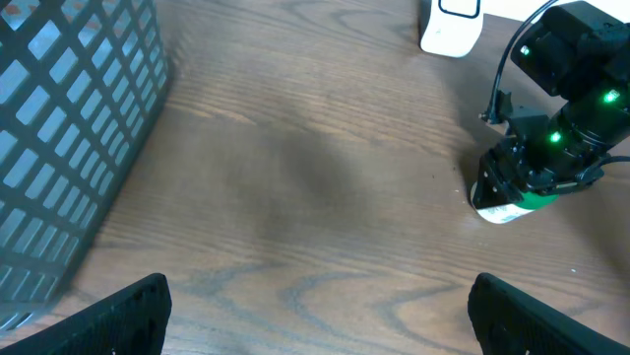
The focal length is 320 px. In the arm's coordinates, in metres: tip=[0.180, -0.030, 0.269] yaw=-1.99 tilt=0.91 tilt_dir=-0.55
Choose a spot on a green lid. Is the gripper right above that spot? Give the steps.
Green lid: at (535, 201)
Going straight down, the gripper lands at: (274, 320)
Offset right in the image ≈ 0.281 m
Offset up in the image ≈ 0.122 m
Image right, in the arm's axes = (cos(yaw), sin(yaw)) = (cos(-1.99), sin(-1.99)) = (-0.407, -0.913)
Image up, in the arm's axes = (-sin(yaw), cos(yaw)) = (0.913, -0.407)
Move = offset right × image right + offset up × image up = 0.281 × (-0.407, -0.913) + 0.122 × (0.913, -0.407) = (-0.003, -0.306) m
Target = tip + move = (0.180, -0.030) + (-0.003, -0.306) = (0.177, -0.336) m
Length of the move = √((-0.003)² + (-0.306)²) = 0.306 m
Lined up (within 0.02 m)? 0.306 ≥ 0.02, so no
